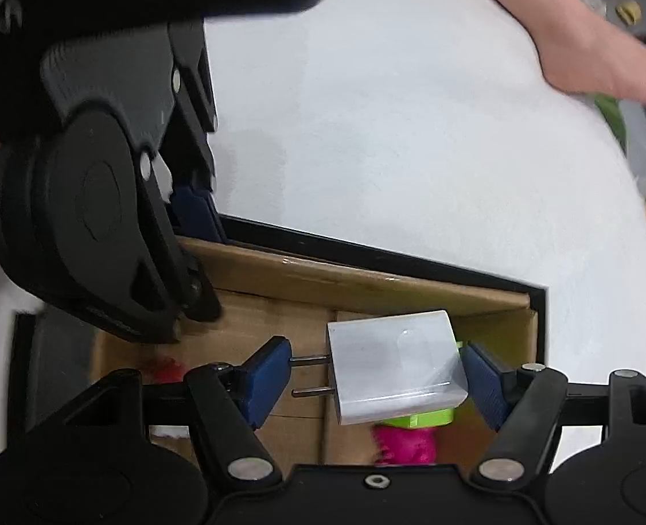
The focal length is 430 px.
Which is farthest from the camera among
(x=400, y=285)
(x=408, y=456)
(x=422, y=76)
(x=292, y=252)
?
(x=422, y=76)

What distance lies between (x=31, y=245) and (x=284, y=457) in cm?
22.2

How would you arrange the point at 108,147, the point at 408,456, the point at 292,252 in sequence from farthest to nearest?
the point at 292,252 → the point at 408,456 → the point at 108,147

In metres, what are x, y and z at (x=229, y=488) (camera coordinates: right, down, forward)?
(-0.015, 0.033, 0.056)

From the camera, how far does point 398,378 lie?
13.3cm

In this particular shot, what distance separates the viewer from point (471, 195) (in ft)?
1.11

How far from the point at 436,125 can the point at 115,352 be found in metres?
0.30

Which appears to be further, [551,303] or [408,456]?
[551,303]

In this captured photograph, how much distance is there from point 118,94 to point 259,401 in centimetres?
8.6

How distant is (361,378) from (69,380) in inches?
7.97

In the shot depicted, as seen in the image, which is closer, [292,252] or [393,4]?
[292,252]

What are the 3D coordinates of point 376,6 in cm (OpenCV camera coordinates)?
(4.5, -24.6, 35.8)

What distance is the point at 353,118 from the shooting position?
32.2 cm

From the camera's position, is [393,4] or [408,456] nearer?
[408,456]

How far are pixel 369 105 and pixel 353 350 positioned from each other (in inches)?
9.73

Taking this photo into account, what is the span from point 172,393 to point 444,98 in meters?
0.35

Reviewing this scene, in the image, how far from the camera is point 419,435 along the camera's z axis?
0.825ft

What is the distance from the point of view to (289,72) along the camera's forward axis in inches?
12.44

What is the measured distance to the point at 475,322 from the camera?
244mm

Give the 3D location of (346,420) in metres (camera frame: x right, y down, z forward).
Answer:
(0.007, 0.051, 0.132)

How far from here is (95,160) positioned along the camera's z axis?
8.4cm

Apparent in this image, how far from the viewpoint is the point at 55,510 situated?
0.04 m

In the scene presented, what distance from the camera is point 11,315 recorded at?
19.6cm
